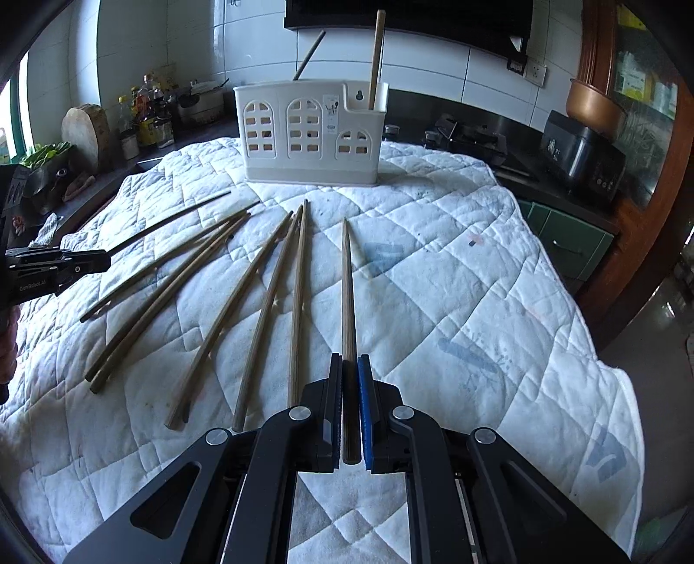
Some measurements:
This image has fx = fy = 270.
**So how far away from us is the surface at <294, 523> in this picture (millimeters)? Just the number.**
98

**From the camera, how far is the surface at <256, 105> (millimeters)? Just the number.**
255

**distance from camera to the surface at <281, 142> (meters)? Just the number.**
0.294

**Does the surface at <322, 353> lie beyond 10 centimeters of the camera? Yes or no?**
Yes.

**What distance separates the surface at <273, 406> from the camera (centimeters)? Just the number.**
14.5

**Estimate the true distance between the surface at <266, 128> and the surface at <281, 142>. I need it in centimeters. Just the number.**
2.8

